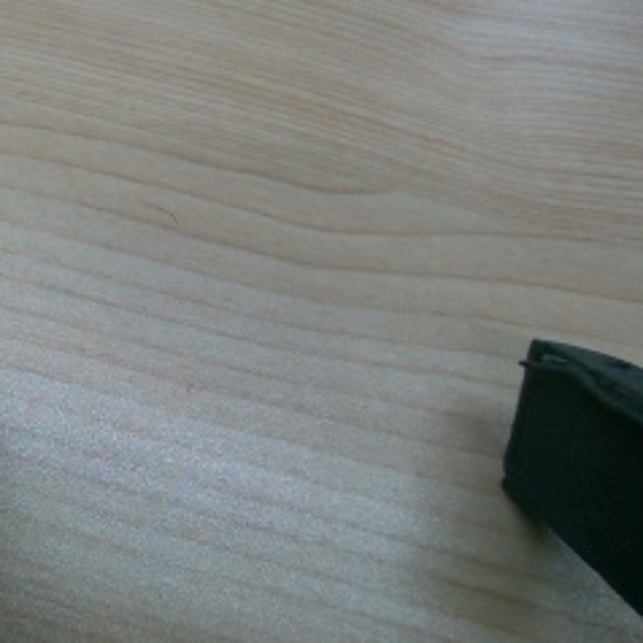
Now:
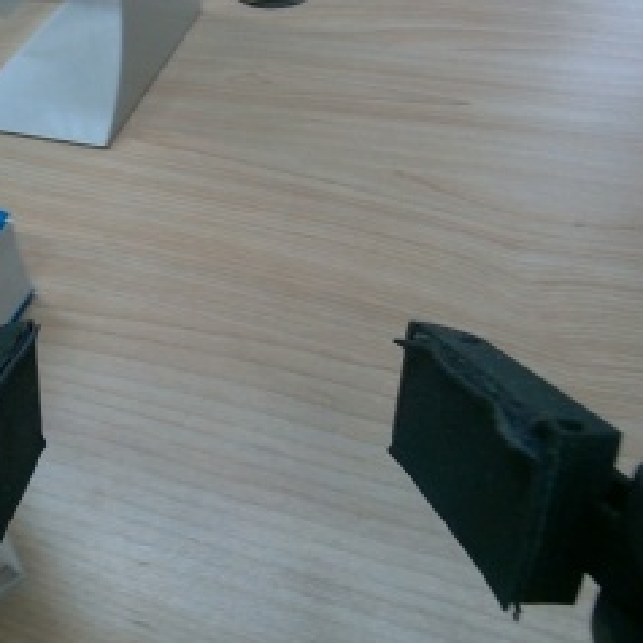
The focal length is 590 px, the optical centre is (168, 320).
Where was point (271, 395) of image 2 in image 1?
[80, 211]
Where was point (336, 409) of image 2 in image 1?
[176, 230]
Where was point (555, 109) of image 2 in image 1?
out of view
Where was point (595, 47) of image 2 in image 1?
out of view
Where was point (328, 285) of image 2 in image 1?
[187, 58]
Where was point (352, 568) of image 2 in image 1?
[170, 465]
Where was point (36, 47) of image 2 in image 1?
out of view
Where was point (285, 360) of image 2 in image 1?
[108, 161]
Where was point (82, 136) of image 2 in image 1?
out of view
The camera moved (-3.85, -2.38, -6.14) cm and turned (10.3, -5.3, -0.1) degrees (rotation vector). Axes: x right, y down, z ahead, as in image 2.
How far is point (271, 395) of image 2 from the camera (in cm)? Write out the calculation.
In image 1: (80, 211)
Lens distortion: small
Without the rotation = (80, 211) rotated by (-10.3, 5.3, 0.1) degrees = (136, 319)
Shift in x = 136 - 271 = -135 px
Pixels from centre = 136 - 168 = -32 px
Depth = (focal length · move right - pixels from centre · move ahead) / shift = (590 · (-3.85) - (-32) · (-6.14)) / (-135) = (-2271.5 - 196.48) / (-135) = -2467.98 / (-135) = 18.3 cm
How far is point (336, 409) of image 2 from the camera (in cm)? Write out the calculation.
In image 1: (176, 230)
Lens distortion: small
Without the rotation = (176, 230) rotated by (-10.3, 5.3, 0.1) degrees = (231, 337)
Shift in x = 231 - 336 = -105 px
Pixels from centre = 231 - 168 = 63 px
Depth = (focal length · move right - pixels from centre · move ahead) / shift = (590 · (-3.85) - 63 · (-6.14)) / (-105) = (-2271.5 - (-386.82)) / (-105) = -1884.68 / (-105) = 17.9 cm
